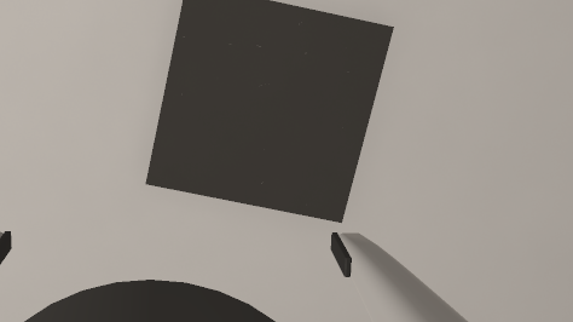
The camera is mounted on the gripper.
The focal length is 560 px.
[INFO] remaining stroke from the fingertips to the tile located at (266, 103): 7.1 cm
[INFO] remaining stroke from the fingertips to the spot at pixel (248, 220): 7.6 cm
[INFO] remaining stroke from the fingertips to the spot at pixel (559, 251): 7.6 cm
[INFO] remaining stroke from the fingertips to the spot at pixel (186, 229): 7.6 cm
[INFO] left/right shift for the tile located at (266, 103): right 3.4 cm
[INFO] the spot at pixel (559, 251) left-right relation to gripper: right
